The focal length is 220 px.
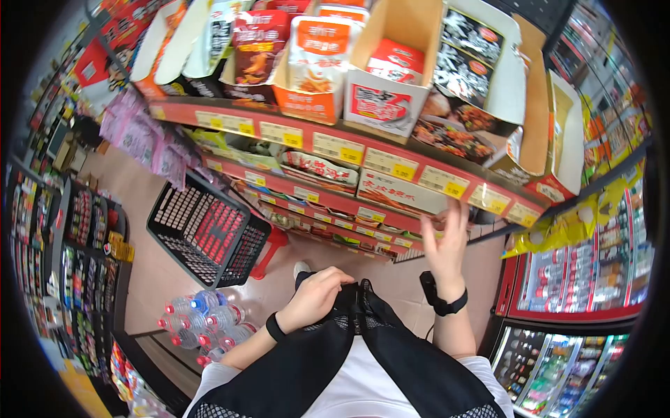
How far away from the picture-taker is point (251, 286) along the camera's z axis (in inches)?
49.07

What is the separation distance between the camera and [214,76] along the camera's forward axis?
200 millimetres

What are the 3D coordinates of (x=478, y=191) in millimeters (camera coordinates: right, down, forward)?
(180, -4, 223)

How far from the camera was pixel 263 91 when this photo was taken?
0.209 metres

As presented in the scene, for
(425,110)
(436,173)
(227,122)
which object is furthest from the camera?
(227,122)

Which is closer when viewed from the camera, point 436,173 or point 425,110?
point 425,110

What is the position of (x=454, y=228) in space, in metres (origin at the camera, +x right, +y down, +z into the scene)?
(0.168, 0.047, 0.261)

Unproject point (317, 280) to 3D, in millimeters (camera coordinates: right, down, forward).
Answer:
(-26, 135, 322)

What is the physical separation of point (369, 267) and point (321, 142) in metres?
1.222

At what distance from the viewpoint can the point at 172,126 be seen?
1.338ft

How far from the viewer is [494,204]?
22.4 cm

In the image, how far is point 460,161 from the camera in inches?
8.32

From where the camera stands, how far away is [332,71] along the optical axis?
204mm

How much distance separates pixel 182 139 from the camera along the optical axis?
0.455m

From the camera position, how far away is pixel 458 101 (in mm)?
139

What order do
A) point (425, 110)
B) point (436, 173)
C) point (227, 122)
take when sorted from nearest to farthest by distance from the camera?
point (425, 110) → point (436, 173) → point (227, 122)

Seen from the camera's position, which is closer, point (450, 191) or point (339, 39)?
point (339, 39)

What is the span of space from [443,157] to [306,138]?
162 millimetres

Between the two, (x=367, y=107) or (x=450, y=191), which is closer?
(x=367, y=107)

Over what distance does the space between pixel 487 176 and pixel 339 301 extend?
0.357m

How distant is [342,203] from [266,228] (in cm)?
54.0

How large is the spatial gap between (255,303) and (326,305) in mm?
1167

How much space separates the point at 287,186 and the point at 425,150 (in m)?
0.351
